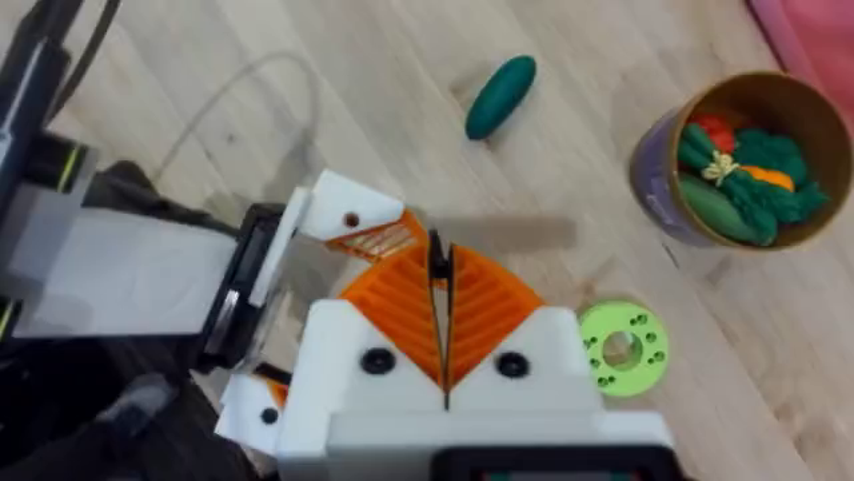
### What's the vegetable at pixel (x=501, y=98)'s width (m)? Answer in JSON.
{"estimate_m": 0.034}

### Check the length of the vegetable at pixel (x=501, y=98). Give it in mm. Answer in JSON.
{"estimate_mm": 92}

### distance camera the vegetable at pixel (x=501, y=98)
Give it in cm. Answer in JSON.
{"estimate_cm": 43.6}

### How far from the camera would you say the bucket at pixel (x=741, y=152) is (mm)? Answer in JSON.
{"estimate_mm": 406}

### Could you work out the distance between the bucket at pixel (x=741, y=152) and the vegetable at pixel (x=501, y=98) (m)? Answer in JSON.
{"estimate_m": 0.205}

